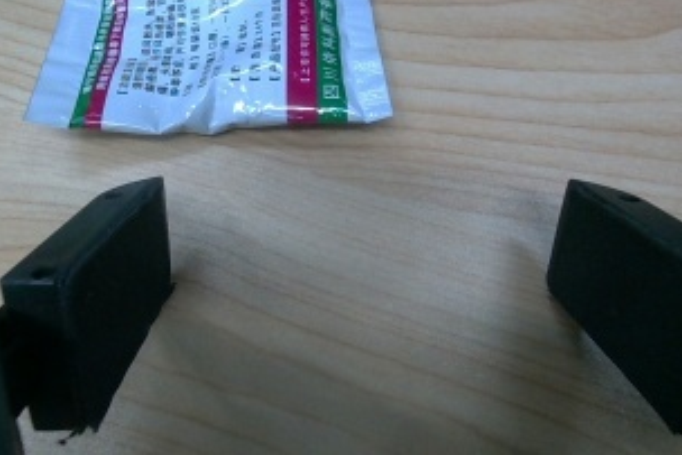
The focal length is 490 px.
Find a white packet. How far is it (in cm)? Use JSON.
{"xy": [214, 41], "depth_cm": 12.3}
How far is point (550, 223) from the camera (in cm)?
10.6
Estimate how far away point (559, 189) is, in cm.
11.0
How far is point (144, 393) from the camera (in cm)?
9.0
